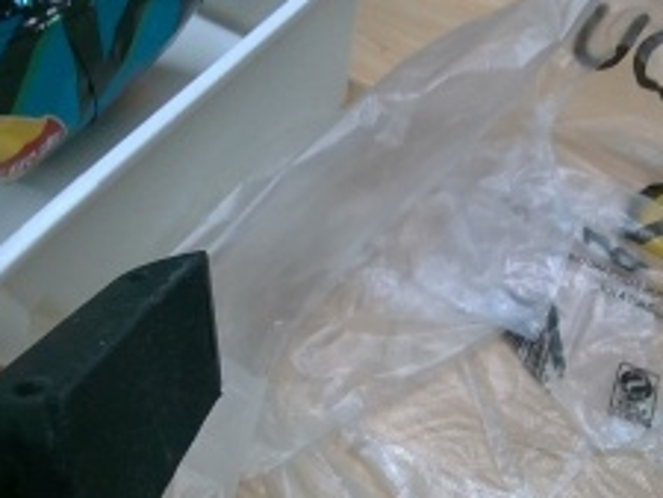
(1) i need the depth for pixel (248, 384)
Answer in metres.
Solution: About 0.205 metres
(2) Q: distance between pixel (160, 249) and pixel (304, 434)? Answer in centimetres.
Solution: About 7.3 centimetres
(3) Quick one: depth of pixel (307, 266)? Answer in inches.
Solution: About 7.7 inches
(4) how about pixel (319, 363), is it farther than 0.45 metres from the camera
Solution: No
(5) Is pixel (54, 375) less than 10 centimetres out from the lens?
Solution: Yes
